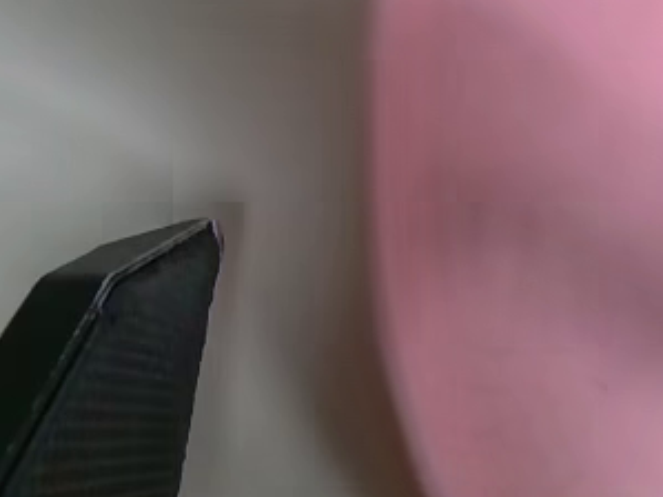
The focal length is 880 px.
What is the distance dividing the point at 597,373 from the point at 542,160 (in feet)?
0.10

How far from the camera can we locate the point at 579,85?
11.1 centimetres

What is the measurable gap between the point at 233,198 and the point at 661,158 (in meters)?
0.06

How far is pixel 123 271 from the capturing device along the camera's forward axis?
8.0cm

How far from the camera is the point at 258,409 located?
0.11 metres

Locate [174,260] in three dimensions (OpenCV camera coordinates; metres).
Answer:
(-0.016, 0.001, 0.091)

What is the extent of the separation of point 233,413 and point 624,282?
0.05 metres

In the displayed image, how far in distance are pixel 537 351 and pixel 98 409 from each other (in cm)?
6.1

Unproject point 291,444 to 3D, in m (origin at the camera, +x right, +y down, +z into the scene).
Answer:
(-0.005, 0.024, 0.113)

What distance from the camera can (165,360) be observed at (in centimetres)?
8.9

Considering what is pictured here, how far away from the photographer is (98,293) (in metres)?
0.08

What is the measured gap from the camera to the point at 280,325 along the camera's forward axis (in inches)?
4.51

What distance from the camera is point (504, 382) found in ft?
0.37

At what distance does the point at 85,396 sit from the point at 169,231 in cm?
2.8

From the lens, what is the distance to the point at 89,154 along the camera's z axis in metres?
0.12

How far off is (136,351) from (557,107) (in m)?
0.06

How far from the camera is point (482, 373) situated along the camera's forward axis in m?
0.11

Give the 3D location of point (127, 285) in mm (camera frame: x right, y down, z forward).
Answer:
(-17, 3, 79)
